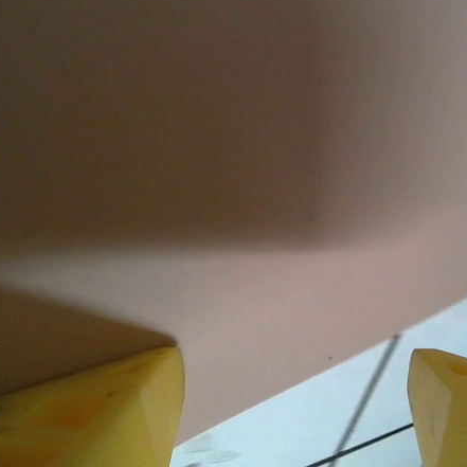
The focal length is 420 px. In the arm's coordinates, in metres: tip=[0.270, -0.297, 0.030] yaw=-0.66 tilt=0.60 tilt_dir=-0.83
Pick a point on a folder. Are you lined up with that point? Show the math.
Folder: at (269, 118)
Spot straight below the gripper: (254, 318)
Offset right in the picture ≈ 0.006 m
Offset up in the picture ≈ 0.051 m
Picture right, in the arm's axes = (cos(yaw), sin(yaw)) = (cos(-0.66), sin(-0.66)) = (0.790, -0.613)
Picture up, in the arm's axes = (-sin(yaw), cos(yaw)) = (0.613, 0.790)
Move = offset right × picture right + offset up × picture up = 0.006 × (0.790, -0.613) + 0.051 × (0.613, 0.790) = (0.036, 0.037) m
Target = tip + move = (0.270, -0.297) + (0.036, 0.037) = (0.306, -0.260) m
Length of the move = √(0.036² + 0.037²) = 0.052 m
Lined up (within 0.02 m)? 0.052 ≥ 0.02, so no
